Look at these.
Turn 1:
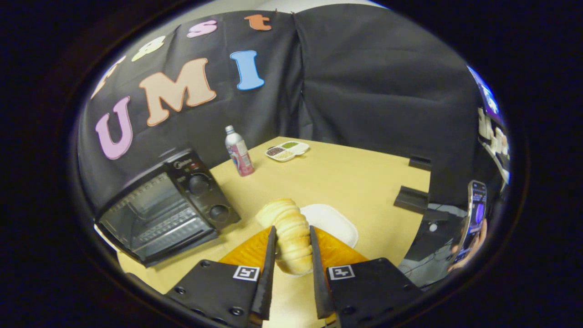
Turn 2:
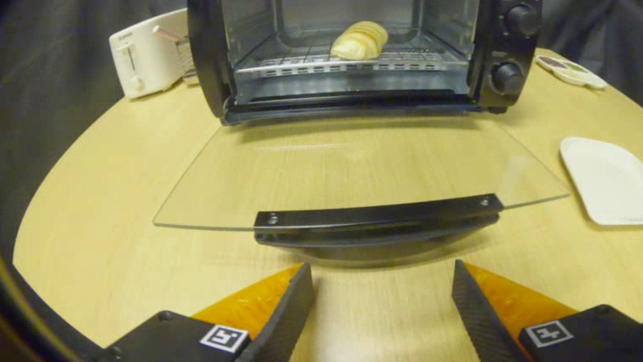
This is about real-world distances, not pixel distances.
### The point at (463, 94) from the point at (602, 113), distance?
Approximately 30.6 cm

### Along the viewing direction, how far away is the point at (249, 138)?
Approximately 28.8 cm

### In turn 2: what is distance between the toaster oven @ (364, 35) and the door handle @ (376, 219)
Approximately 20.0 cm

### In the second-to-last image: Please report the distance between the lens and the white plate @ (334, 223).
Approximately 24.9 cm

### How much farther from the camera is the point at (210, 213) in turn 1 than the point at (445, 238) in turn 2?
6.7 cm

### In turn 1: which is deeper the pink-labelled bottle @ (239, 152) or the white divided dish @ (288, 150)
The white divided dish

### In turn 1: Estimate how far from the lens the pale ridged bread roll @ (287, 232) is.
Approximately 12.5 cm

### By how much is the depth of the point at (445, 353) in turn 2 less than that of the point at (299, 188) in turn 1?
26.3 cm

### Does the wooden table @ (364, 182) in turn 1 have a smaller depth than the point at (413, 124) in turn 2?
No

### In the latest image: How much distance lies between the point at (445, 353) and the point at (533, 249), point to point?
Approximately 11.1 cm

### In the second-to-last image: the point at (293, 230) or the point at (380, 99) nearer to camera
The point at (293, 230)

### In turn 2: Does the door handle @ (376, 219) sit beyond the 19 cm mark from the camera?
No

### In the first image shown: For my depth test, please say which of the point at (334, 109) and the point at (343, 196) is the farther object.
The point at (334, 109)

